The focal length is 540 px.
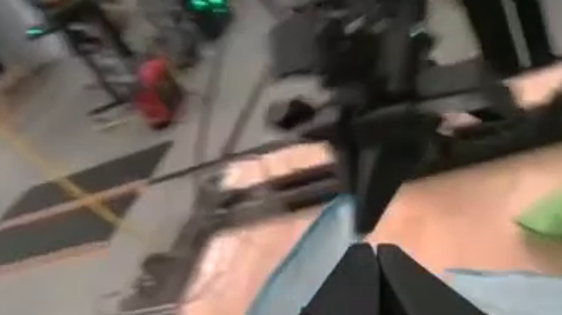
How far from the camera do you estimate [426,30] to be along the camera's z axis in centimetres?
34.7

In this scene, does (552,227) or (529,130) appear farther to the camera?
(529,130)

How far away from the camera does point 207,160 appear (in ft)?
10.069

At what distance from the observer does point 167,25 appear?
4583 mm

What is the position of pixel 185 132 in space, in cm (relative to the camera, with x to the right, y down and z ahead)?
(-60.9, -16.0, 358.8)

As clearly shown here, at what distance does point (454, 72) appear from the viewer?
0.957 ft

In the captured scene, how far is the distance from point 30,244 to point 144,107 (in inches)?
44.75

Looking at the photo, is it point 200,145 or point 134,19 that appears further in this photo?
point 134,19

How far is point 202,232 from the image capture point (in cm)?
82.8

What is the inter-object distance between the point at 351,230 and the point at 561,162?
1.275 feet

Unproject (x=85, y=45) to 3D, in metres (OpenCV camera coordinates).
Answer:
(-1.492, -0.858, 4.322)

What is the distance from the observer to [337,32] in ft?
0.979

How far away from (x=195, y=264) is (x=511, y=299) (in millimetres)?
462

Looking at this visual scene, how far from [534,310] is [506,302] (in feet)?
0.081

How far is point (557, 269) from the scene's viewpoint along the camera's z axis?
1.602 feet

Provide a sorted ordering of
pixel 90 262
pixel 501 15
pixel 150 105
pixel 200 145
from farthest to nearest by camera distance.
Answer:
1. pixel 150 105
2. pixel 200 145
3. pixel 90 262
4. pixel 501 15

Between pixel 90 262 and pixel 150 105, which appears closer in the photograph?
pixel 90 262

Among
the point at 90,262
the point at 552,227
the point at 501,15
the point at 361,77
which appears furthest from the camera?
the point at 90,262

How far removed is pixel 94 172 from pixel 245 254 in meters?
3.239

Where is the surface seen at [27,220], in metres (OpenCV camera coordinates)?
(-1.655, 0.419, 3.663)

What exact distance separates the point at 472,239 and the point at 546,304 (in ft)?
0.428

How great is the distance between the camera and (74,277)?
9.126 ft

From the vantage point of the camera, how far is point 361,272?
0.089 m
